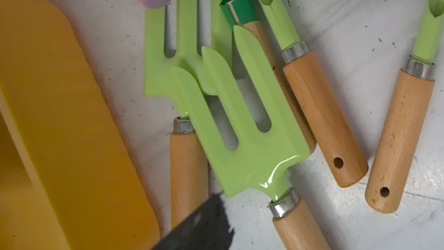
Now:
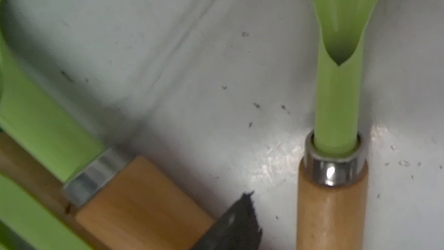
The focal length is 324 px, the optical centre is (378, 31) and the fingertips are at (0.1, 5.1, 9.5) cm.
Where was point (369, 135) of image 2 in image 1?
[435, 69]
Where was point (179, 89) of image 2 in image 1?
[343, 22]
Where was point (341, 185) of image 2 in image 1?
[422, 78]
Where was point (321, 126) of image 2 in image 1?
[418, 46]
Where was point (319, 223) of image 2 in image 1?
[407, 96]
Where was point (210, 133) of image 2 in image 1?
[351, 50]
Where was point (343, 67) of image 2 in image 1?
[436, 19]
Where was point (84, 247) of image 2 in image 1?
[279, 88]
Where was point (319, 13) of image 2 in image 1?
out of view
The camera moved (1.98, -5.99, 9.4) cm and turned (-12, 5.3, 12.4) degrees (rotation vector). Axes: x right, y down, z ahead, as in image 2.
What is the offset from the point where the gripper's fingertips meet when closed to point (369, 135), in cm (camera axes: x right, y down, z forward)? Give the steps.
Match in image 1: (435, 69)
Lens distortion: small
Corrected for the turn = (435, 69) rotated by (12, -5.3, -12.4) degrees = (404, -8)
Shift in y = -8 - 135 = -143 px
Pixels from centre = -8 - 31 = -39 px
Depth = (focal length × move down - pixels from centre × move ahead) / shift = (324 × (-5.99) - (-39) × 9.4) / (-143) = (-1940.76 - (-366.6)) / (-143) = -1574.16 / (-143) = 11.0 cm
Right of the camera ≈ -0.3 cm
Down from the camera ≈ 3.3 cm
Offset = (right, down, depth) - fingertips = (-0.3, 3.3, 11.0) - (0.1, 5.1, 9.5) = (-0.4, -1.8, 1.5) cm
Would the fingertips close on that exact spot? no
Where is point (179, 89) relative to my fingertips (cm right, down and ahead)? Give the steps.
Match in image 1: (343, 22)
Lens distortion: small
Corrected for the turn = (343, 22) rotated by (12, -5.3, -12.4) degrees = (302, -36)
Shift in y = -36 - 89 = -125 px
Pixels from centre = -36 - 31 = -67 px
Depth = (focal length × move down - pixels from centre × move ahead) / shift = (324 × (-5.99) - (-67) × 9.4) / (-125) = (-1940.76 - (-629.8)) / (-125) = -1310.96 / (-125) = 10.5 cm
Right of the camera ≈ -6.4 cm
Down from the camera ≈ 1.7 cm
Offset = (right, down, depth) - fingertips = (-6.4, 1.7, 10.5) - (0.1, 5.1, 9.5) = (-6.5, -3.4, 1.0) cm
Would the fingertips close on that exact spot? no
